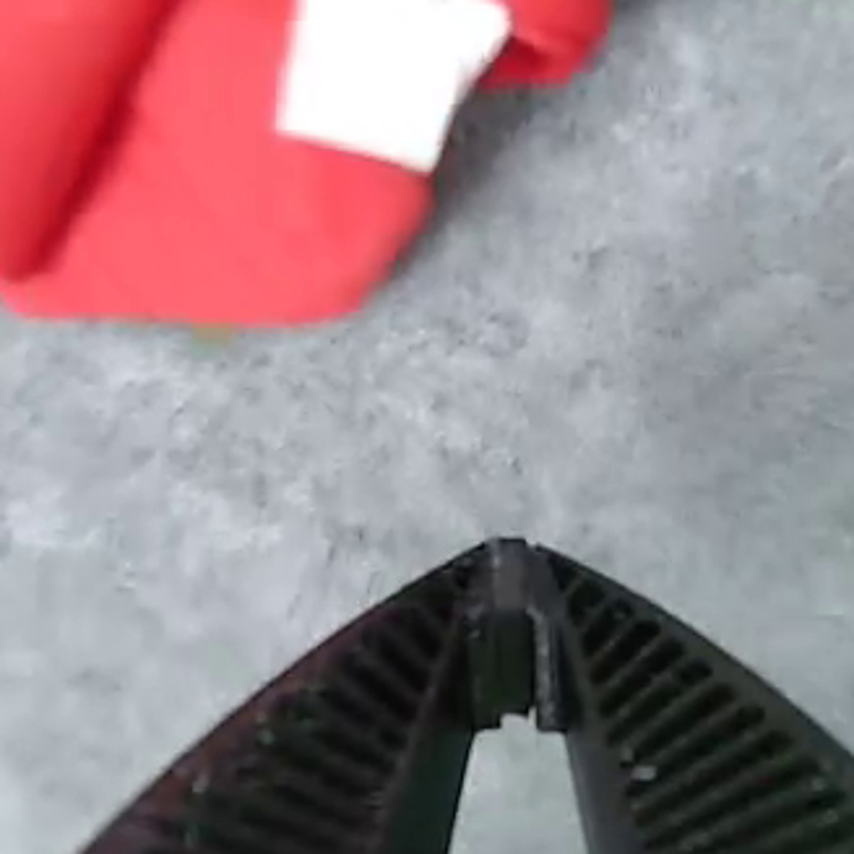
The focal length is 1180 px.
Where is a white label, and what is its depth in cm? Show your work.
Location: (391, 45)
Edges: (292, 31), (476, 81)
Apparent size = √((476 - 292)² + (81 - 31)²) = 191 px
Physical size ≈ 1.6 cm
Depth = focal length × physical size / apparent size = 1180 × 1.6 / 191 = 9.9 cm
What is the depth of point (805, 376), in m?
0.153
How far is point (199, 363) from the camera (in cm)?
15.3
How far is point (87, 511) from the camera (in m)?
0.162
